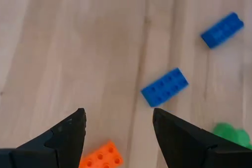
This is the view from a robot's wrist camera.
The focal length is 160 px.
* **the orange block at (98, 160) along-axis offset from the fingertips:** 6.3 cm
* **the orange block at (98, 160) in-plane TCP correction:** 1.7 cm left, 9.7 cm down
